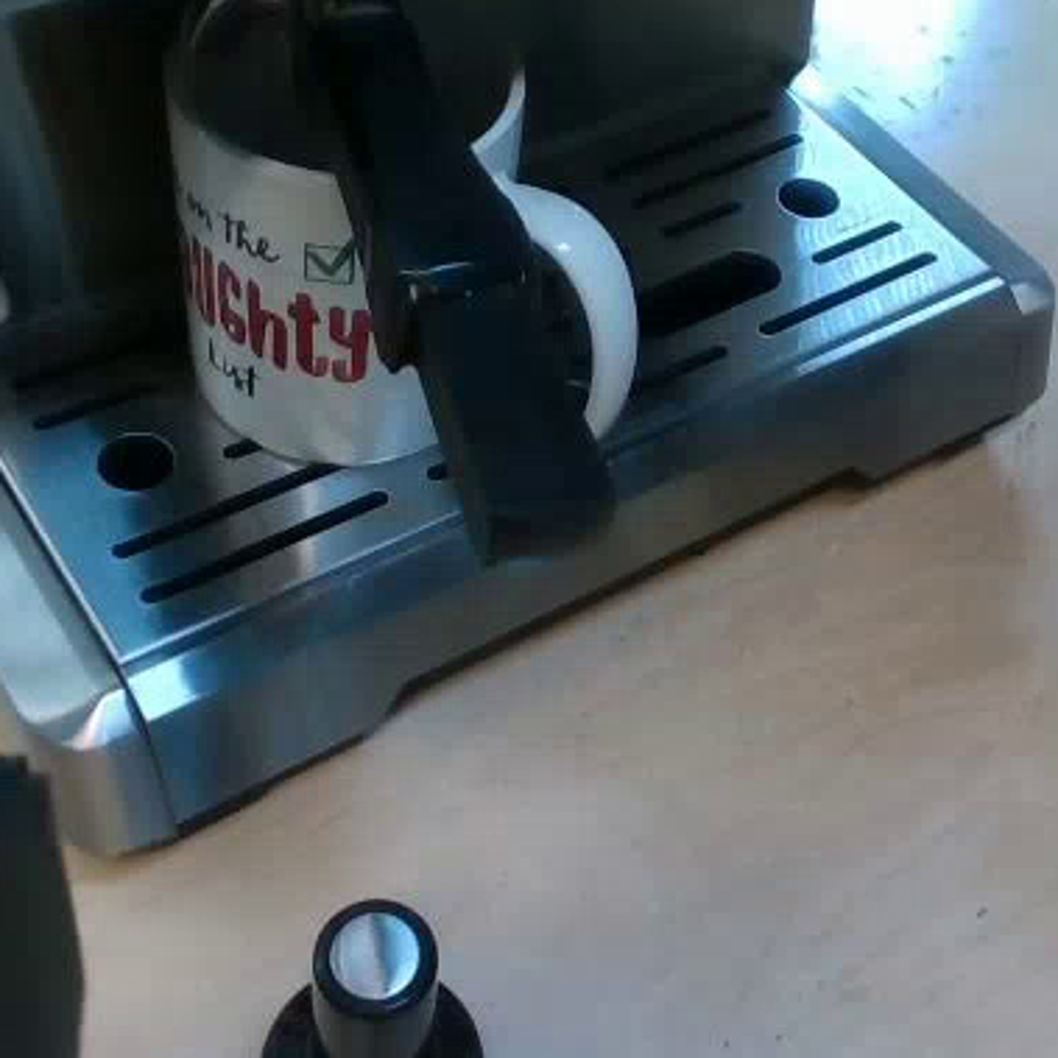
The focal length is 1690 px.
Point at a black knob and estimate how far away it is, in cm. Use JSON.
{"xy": [375, 1037], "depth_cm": 33.4}
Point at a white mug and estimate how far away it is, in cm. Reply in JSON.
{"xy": [294, 381], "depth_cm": 40.2}
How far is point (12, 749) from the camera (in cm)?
42.8
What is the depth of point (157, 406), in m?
0.43
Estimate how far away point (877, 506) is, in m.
0.51
